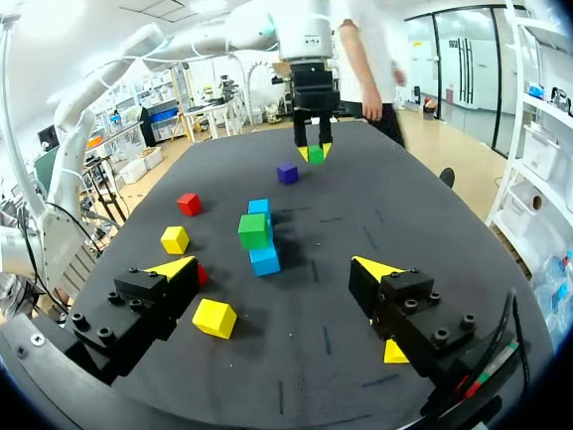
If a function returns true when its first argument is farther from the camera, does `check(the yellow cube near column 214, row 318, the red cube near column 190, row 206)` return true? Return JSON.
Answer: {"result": "no"}
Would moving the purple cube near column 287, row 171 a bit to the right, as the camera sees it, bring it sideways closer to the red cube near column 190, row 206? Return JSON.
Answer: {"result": "no"}
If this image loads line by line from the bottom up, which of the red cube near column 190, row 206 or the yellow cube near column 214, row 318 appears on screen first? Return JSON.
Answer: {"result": "the yellow cube"}
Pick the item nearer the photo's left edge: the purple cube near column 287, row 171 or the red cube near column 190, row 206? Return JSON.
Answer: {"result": "the red cube"}
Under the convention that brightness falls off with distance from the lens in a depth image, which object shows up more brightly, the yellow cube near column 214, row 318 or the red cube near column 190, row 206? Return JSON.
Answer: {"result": "the yellow cube"}
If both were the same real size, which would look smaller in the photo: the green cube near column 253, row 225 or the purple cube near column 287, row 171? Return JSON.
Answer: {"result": "the purple cube"}
